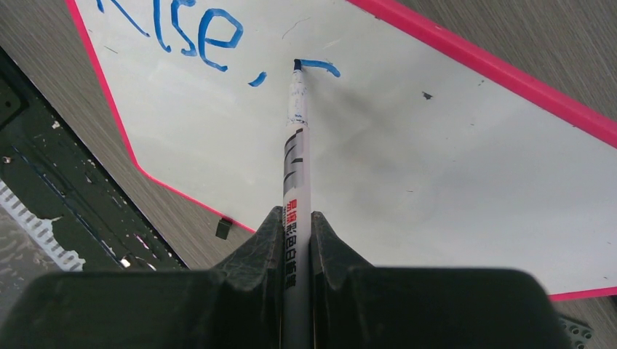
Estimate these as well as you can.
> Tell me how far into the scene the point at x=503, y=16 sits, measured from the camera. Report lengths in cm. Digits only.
31.3
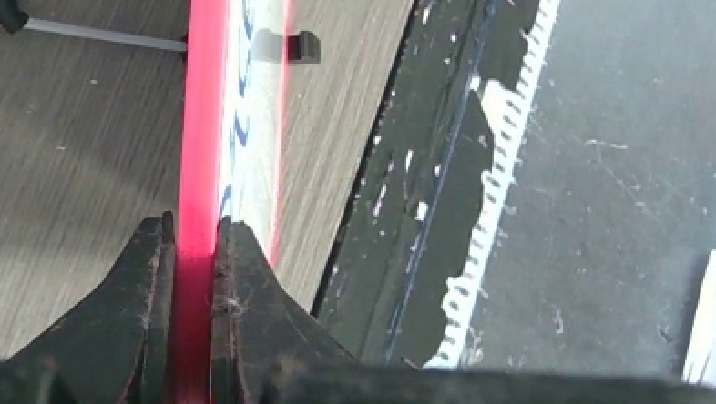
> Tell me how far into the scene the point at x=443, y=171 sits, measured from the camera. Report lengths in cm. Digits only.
52.0
